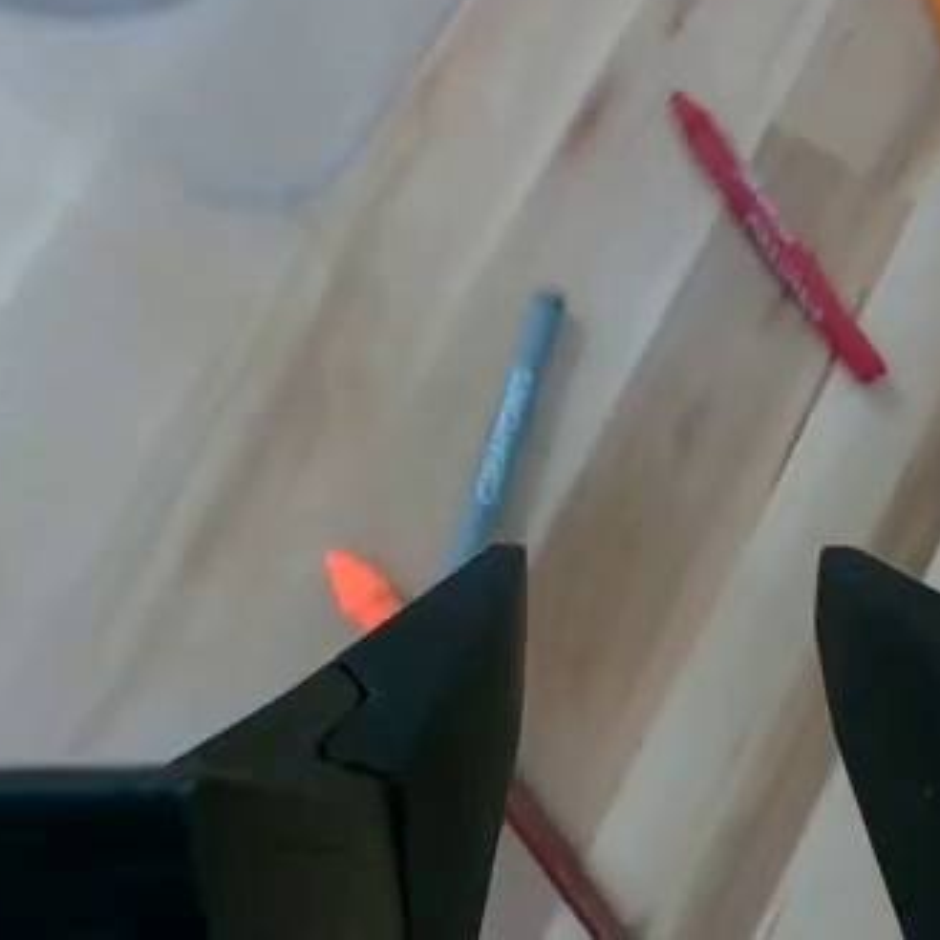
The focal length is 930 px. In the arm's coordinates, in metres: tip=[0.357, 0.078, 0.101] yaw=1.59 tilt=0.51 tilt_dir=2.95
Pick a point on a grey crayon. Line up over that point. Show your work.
Grey crayon: at (505, 437)
Spot straight below the gripper: (594, 583)
Error right in the picture ≈ -0.021 m
Error up in the picture ≈ 0.034 m
Picture right, in the arm's axes = (cos(yaw), sin(yaw)) = (cos(1.59), sin(1.59)) = (-0.019, 1.000)
Picture up, in the arm's axes = (-sin(yaw), cos(yaw)) = (-1.000, -0.019)
Move = error right · picture right + error up · picture up = -0.021 · (-0.019, 1.000) + 0.034 · (-1.000, -0.019) = (-0.034, -0.022) m
Target = tip + move = (0.357, 0.078) + (-0.034, -0.022) = (0.323, 0.056) m
Length of the move = √((-0.034)² + (-0.022)²) = 0.040 m
Already lined up (within 0.02 m)? 0.040 ≥ 0.02, so no
